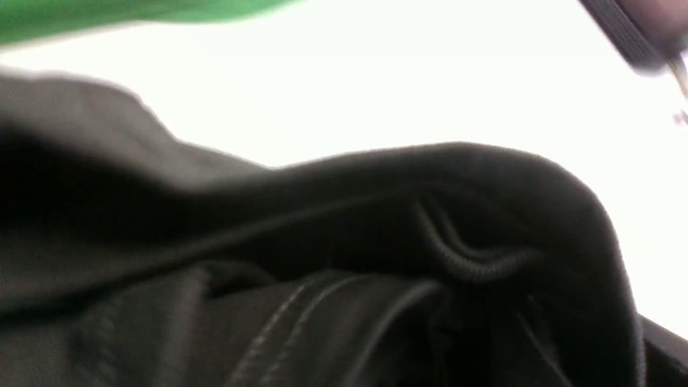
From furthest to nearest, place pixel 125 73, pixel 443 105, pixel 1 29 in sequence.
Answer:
1. pixel 443 105
2. pixel 125 73
3. pixel 1 29

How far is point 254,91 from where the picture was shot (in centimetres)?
40.5

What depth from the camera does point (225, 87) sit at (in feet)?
1.292

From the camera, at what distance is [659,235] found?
1.941ft

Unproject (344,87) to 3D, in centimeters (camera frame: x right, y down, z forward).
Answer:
(-0.1, -10.5, 45.6)

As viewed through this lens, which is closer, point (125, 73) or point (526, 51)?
point (125, 73)

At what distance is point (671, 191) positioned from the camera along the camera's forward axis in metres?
0.648

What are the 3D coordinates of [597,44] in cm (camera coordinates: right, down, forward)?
(37.7, -23.2, 73.0)

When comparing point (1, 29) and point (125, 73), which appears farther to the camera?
point (125, 73)

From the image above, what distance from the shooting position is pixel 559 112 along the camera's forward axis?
60.8 centimetres

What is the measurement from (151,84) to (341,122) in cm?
15.9

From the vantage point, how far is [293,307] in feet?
0.332

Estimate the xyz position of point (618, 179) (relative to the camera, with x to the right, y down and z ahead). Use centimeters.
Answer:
(33.6, -2.4, 60.2)

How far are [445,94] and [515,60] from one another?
15.3 cm

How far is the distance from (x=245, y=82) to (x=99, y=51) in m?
0.109

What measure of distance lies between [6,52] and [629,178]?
0.656 m

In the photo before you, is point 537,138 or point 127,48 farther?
point 537,138

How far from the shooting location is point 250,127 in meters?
0.388

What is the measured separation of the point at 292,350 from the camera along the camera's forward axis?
0.090 meters

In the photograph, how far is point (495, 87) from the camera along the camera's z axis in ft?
1.863

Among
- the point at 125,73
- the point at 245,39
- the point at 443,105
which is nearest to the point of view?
the point at 125,73

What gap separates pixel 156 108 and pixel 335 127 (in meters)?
0.148

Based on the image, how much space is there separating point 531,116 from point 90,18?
1.525 ft
